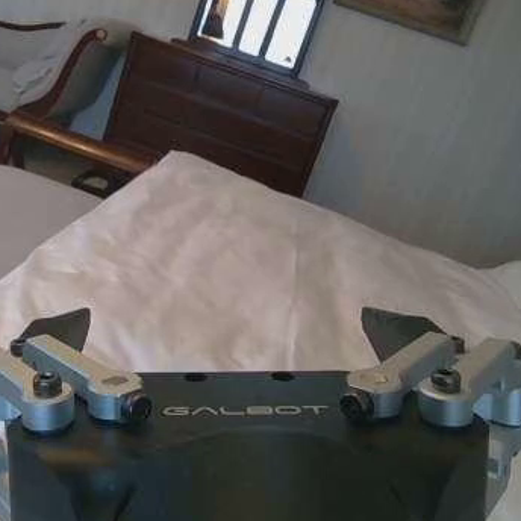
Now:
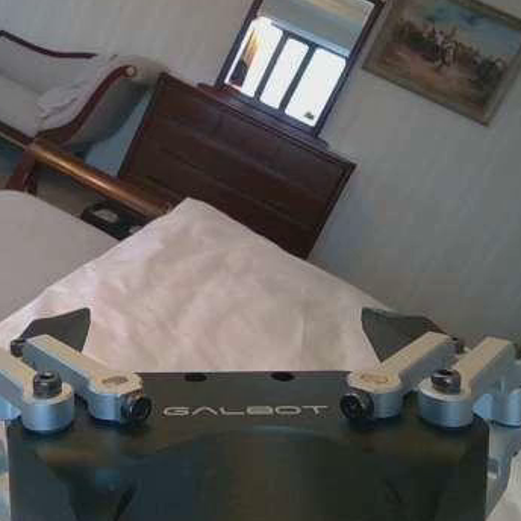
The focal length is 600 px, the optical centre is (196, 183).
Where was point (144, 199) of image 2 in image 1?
[129, 157]
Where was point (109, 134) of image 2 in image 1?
[89, 101]
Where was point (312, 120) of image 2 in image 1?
[291, 62]
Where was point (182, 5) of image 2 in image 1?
out of view
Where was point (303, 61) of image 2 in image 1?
[277, 6]
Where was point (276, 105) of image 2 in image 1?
[255, 52]
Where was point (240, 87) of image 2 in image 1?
[216, 38]
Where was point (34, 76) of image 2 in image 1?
[5, 53]
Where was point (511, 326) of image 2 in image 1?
[509, 242]
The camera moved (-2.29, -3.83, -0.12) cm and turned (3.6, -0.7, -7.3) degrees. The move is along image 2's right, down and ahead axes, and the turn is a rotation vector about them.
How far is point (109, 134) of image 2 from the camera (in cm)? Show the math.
In image 1: (89, 101)
Lens distortion: small
Without the rotation = (89, 101) rotated by (-3.6, 0.7, 7.3) degrees = (106, 127)
Parallax in y = 127 - 134 = -7 px, too small to triangulate
Estimated depth: about 358.6 cm
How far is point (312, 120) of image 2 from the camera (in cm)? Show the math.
In image 1: (291, 62)
Lens distortion: small
Without the rotation = (291, 62) rotated by (-3.6, 0.7, 7.3) degrees = (310, 114)
Parallax in y = 114 - 120 = -6 px, too small to triangulate
Estimated depth: about 356.2 cm
